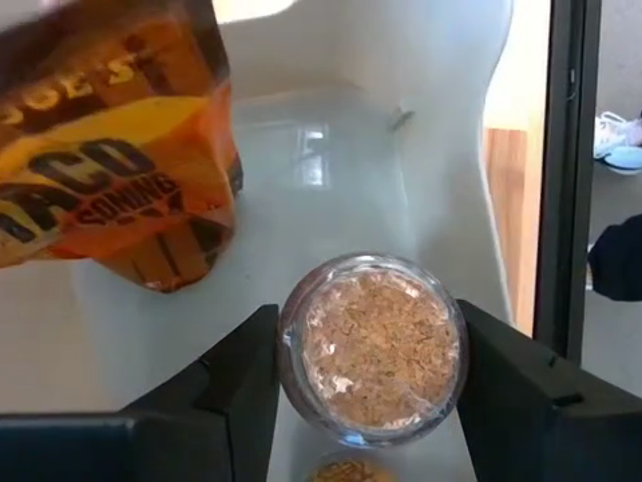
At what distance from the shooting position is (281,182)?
6.28 inches

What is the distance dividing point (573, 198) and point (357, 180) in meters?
0.087

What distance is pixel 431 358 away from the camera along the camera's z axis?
0.079 metres

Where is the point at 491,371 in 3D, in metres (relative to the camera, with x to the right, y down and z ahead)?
(0.030, 0.023, 0.076)

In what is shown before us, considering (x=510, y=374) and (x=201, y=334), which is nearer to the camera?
(x=510, y=374)

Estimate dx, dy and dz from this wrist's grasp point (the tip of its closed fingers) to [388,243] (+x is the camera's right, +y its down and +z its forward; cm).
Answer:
(1.5, -1.9, 5.3)

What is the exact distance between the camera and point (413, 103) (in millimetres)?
165

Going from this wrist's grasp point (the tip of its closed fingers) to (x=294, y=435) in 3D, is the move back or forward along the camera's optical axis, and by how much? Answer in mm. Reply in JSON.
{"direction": "forward", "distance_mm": 50}

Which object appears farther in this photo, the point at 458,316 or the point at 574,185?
the point at 574,185

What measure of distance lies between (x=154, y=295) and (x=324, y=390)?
99 mm

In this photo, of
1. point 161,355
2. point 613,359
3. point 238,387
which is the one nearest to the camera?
point 238,387

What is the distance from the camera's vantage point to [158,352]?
0.156 m

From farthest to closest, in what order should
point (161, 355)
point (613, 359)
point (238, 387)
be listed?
point (613, 359), point (161, 355), point (238, 387)

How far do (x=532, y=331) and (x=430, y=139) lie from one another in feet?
0.280

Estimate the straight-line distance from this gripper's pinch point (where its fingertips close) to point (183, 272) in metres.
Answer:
0.066

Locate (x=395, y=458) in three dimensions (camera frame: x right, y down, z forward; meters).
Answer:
(0.028, 0.081, 0.160)

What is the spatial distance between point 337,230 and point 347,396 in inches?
3.51

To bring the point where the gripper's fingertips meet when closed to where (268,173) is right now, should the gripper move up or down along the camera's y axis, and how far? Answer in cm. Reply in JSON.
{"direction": "up", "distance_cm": 4.5}

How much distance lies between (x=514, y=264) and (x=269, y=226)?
96 millimetres

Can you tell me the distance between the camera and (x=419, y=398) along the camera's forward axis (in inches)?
3.07

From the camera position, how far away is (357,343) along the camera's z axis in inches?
3.13

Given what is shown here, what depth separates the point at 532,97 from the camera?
16.9 cm

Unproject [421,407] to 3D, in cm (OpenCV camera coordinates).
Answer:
(1.8, 3.0, 7.8)

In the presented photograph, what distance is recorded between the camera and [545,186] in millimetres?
170

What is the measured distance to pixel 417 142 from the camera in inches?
6.50

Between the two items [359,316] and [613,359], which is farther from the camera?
[613,359]

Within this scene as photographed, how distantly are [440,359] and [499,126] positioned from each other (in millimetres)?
121
